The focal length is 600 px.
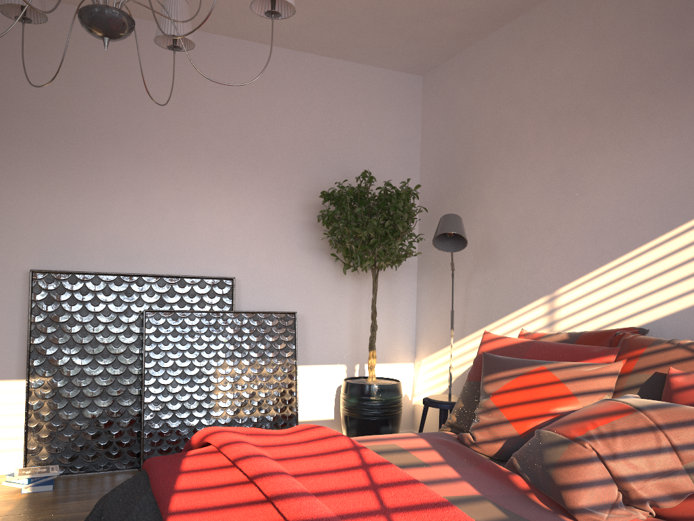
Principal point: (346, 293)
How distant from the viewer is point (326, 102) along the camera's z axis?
4.47 m

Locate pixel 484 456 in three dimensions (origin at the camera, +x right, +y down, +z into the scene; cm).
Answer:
(56, 66, 242)

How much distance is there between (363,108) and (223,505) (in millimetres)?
3540

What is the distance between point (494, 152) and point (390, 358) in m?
1.75

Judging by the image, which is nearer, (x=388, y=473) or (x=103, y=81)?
(x=388, y=473)

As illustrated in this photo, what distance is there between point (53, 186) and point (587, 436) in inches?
133

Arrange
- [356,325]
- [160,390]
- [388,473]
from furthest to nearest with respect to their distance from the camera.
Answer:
[356,325], [160,390], [388,473]

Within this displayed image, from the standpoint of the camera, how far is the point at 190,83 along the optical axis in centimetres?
407

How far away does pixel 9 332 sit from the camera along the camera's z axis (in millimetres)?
3642

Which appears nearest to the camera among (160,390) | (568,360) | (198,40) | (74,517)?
(568,360)

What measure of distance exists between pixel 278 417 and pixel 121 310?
1.24m

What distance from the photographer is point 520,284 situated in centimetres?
368

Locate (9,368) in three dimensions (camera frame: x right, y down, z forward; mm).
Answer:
(-2047, 452, 3643)

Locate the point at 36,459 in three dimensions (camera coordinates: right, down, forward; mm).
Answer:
(-1848, 989, 3576)

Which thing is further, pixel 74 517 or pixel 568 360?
pixel 74 517

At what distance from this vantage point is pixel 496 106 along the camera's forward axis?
12.9 feet

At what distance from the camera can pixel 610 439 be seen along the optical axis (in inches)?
71.1

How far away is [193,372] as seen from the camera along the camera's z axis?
389 centimetres

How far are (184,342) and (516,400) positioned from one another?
7.41ft

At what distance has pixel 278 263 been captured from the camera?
4.33m

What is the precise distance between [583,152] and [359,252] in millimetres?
1519

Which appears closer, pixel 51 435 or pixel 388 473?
pixel 388 473

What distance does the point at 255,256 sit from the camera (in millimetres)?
4263
